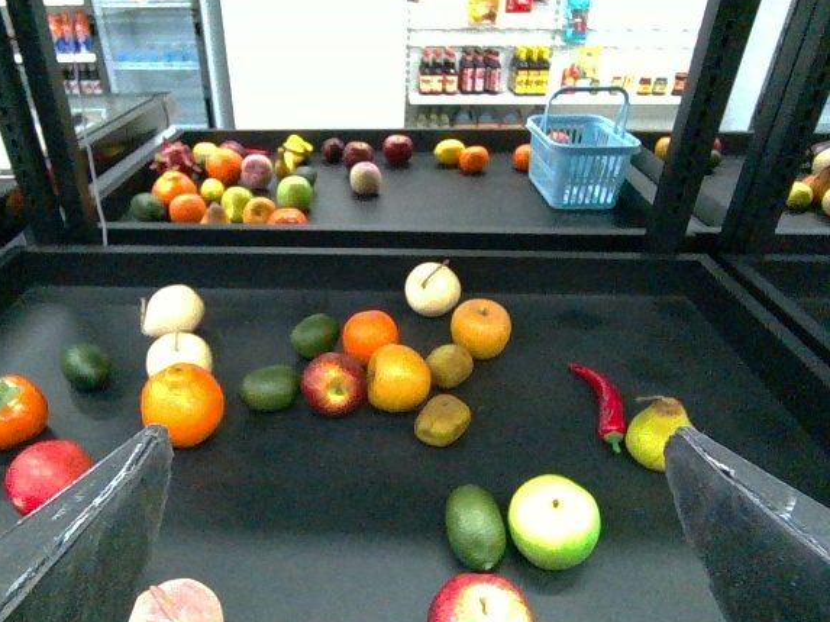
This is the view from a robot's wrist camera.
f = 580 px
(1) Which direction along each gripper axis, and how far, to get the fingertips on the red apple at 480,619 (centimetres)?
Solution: Right: 8.3 centimeters, down: 37.3 centimeters and forward: 20.4 centimeters
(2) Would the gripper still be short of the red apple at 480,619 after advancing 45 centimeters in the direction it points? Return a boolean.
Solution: False
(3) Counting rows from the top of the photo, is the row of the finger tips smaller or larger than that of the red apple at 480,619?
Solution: Smaller
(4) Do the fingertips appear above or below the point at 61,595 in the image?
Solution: Above
